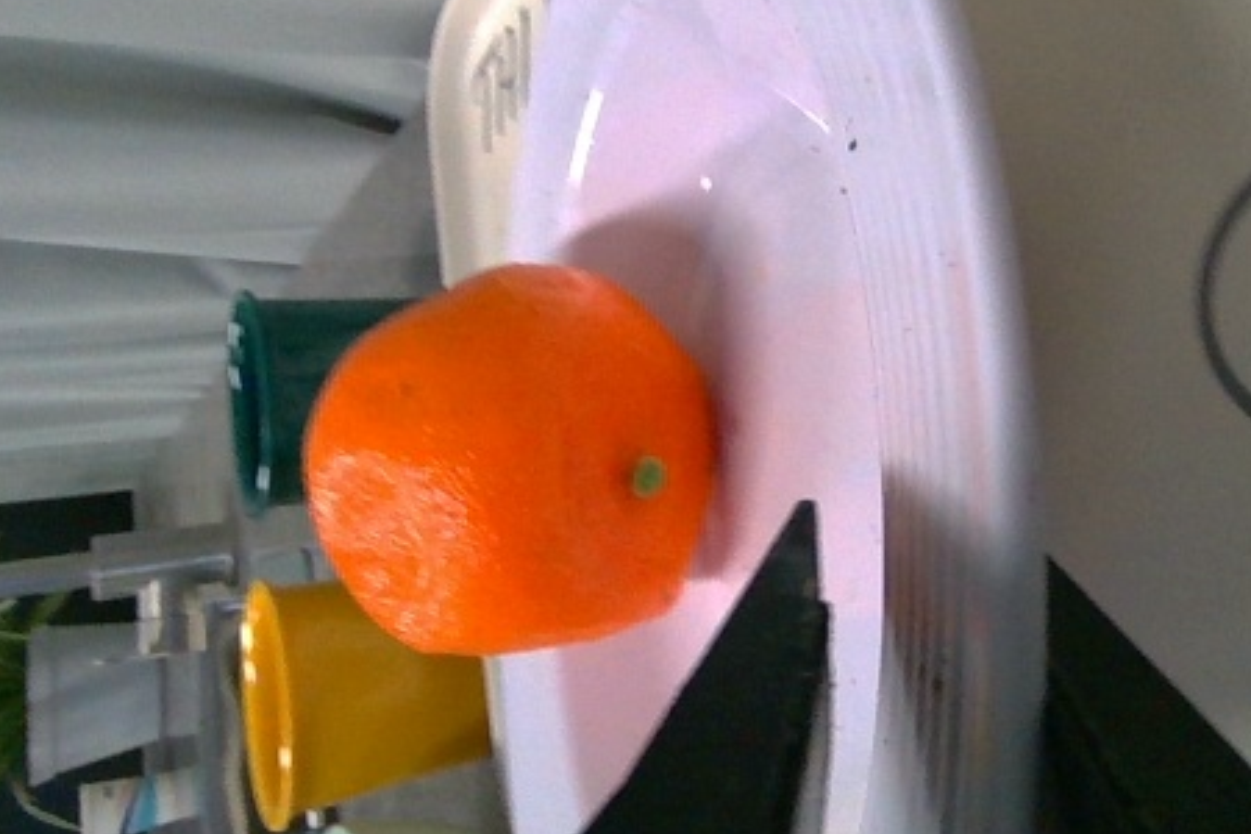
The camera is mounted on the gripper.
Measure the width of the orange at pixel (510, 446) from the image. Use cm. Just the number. 6.8
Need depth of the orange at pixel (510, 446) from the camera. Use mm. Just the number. 167
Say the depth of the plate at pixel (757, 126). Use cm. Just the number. 19.3
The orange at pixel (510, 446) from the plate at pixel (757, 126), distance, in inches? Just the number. 2.7
